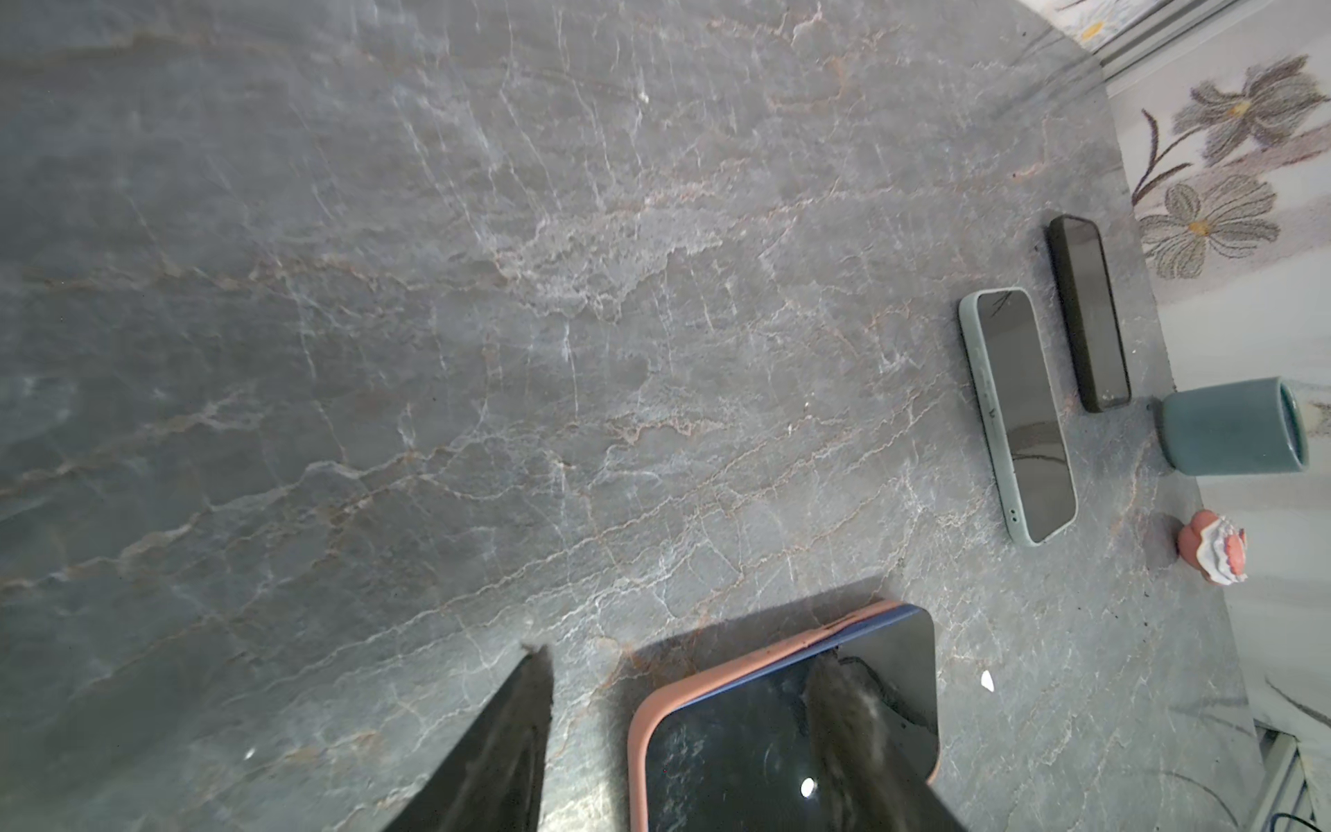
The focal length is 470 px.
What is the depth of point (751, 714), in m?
0.16
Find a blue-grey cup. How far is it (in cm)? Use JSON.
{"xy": [1231, 425], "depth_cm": 39.3}
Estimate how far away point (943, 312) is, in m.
0.28
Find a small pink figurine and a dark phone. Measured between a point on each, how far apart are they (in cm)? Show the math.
Small pink figurine: pixel (1214, 543), depth ≈ 38.5 cm
Dark phone: pixel (1087, 313), depth ≈ 36.7 cm
Offset across the image ≈ 21.4 cm
Depth offset = 38.5 - 36.7 = 1.8 cm
Straight-line distance = √(offset across the image² + depth offset²) = √(21.4² + 1.8²) = 21.5 cm
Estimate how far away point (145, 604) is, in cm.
10.6
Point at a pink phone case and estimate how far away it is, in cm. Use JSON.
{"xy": [636, 749], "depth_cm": 14.4}
